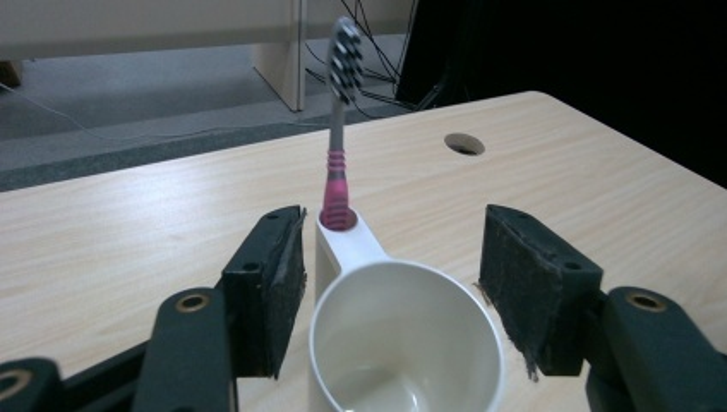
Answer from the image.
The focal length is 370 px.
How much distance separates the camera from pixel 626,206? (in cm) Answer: 38.7 cm
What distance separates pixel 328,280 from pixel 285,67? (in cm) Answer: 160.6 cm
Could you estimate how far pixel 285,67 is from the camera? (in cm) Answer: 162.5 cm
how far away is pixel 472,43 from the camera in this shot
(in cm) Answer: 127.0 cm
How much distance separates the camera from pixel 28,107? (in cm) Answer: 148.7 cm
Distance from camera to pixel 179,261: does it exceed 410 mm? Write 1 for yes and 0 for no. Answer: 0
